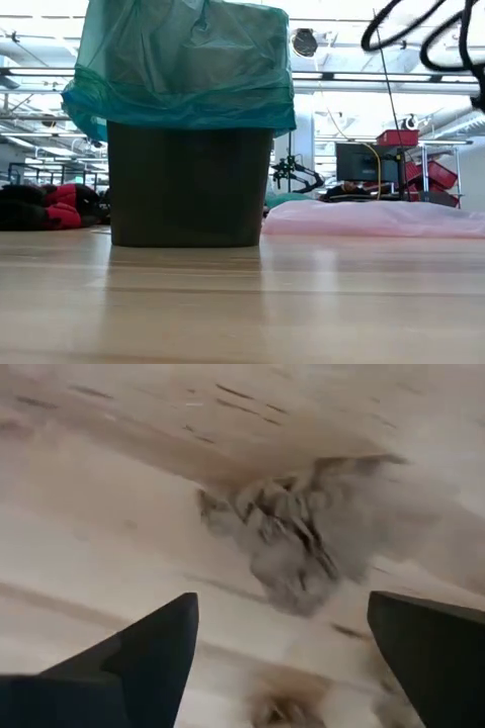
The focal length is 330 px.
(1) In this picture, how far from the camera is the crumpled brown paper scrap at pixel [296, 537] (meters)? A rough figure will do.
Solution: 0.15
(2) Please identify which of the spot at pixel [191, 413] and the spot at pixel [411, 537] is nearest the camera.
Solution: spot at pixel [191, 413]
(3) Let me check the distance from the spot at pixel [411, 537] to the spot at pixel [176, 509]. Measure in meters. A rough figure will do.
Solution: 0.11
